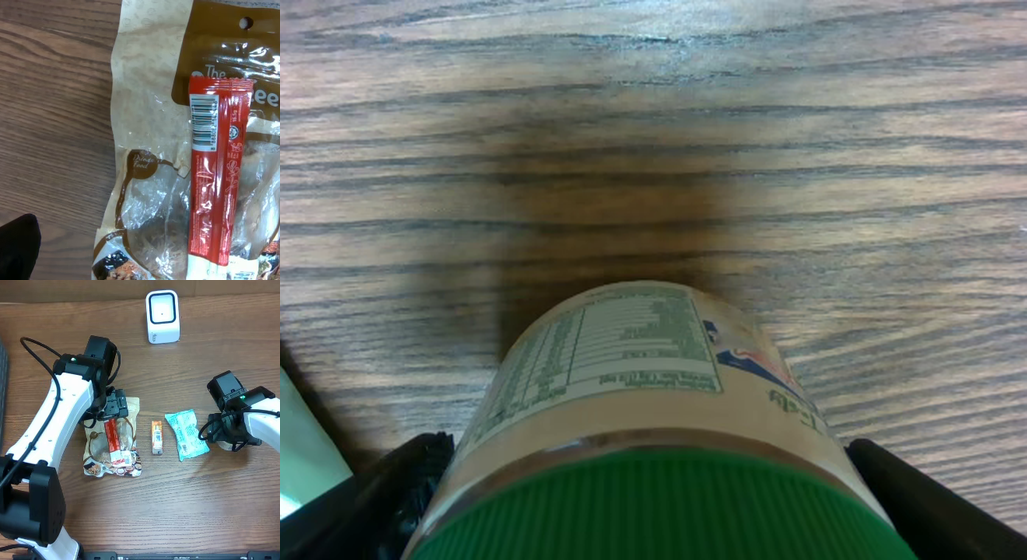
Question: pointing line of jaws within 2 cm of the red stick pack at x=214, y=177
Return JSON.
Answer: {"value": false}

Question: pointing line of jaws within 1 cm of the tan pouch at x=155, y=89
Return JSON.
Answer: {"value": false}

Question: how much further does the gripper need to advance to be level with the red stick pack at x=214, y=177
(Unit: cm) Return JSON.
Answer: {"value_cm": 6}

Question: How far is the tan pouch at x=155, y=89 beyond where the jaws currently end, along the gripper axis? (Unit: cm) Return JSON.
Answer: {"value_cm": 8}

